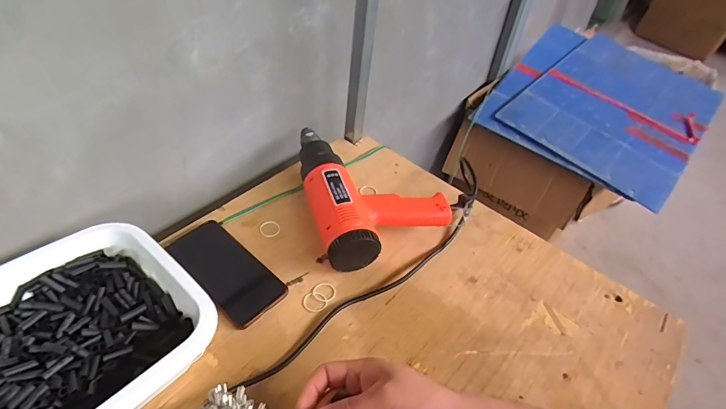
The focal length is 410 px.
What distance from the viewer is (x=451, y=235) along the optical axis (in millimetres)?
619

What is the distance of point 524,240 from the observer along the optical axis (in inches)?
25.01

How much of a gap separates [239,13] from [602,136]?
1.192 m

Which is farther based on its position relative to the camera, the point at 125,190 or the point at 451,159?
the point at 451,159

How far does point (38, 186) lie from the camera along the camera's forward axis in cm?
47.1

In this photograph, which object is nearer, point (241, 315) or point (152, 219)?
point (241, 315)

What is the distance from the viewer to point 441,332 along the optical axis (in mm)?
507

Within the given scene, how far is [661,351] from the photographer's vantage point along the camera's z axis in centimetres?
51.3

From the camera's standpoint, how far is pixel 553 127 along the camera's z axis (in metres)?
1.297

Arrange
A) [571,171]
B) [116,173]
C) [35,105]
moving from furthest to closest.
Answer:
[571,171], [116,173], [35,105]

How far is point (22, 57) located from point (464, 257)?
0.566 meters

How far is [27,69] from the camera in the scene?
0.413 metres

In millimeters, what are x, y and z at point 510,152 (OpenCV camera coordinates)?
(466, -165, 1294)

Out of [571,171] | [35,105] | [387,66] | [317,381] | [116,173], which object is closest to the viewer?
[317,381]

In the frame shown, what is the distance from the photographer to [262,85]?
0.662 metres

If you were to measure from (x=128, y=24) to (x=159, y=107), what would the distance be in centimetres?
10.5

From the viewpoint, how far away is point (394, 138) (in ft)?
3.546

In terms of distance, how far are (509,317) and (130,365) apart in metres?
0.436

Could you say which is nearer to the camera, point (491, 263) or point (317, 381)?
point (317, 381)

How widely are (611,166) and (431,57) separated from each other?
0.601 meters

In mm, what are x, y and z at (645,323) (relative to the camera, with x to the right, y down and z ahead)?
(377, 159, 548)

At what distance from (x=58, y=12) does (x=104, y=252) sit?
0.256 m

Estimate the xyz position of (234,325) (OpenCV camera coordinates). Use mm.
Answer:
(-151, 143, 484)
